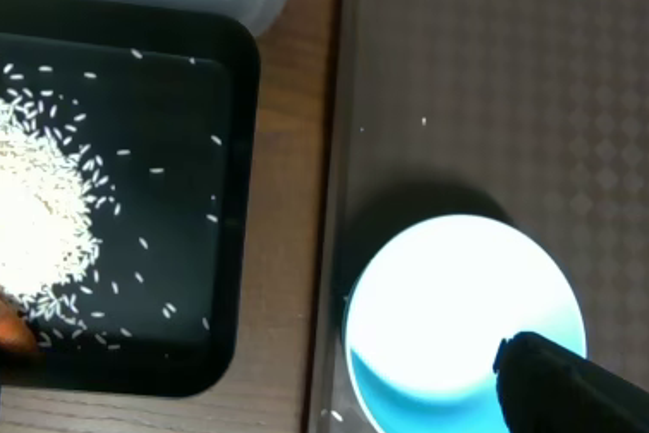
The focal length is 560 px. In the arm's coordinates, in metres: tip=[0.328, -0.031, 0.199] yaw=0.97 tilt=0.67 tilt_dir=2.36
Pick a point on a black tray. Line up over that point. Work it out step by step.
Black tray: pixel (170, 253)
Spot straight below the gripper: (186, 309)
Gap right in the picture ≈ -0.010 m
Gap up in the picture ≈ 0.028 m
Picture right, in the arm's axes = (cos(yaw), sin(yaw)) = (cos(0.97), sin(0.97)) = (0.565, 0.825)
Picture up, in the arm's axes = (-sin(yaw), cos(yaw)) = (-0.825, 0.565)
Move = gap right * picture right + gap up * picture up = -0.010 * (0.565, 0.825) + 0.028 * (-0.825, 0.565) = (-0.029, 0.008) m
Target = tip + move = (0.328, -0.031) + (-0.029, 0.008) = (0.299, -0.023) m
Length of the move = sqrt((-0.029)^2 + 0.008^2) = 0.030 m
Lined up before the move (within 0.02 m)? 0.030 >= 0.02, so no
